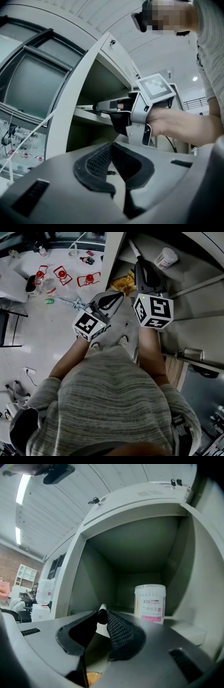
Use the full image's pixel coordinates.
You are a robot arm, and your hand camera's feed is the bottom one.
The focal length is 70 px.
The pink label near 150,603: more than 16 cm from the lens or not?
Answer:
nope
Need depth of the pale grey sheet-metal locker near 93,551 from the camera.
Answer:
25 cm
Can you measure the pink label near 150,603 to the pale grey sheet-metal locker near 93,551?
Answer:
25 cm
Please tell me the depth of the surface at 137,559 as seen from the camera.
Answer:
30 cm
